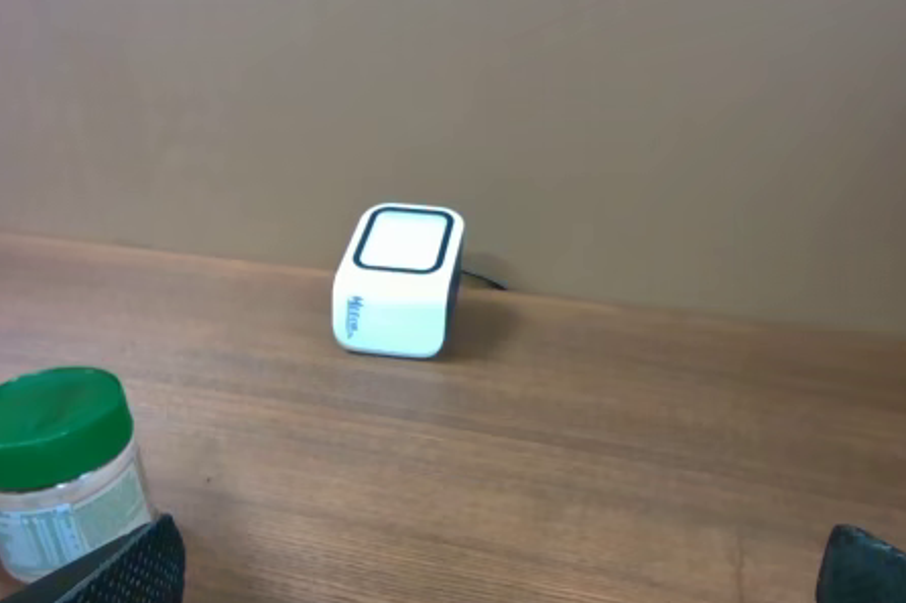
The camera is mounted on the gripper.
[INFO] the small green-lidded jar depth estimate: 273mm.
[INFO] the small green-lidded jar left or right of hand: Left.
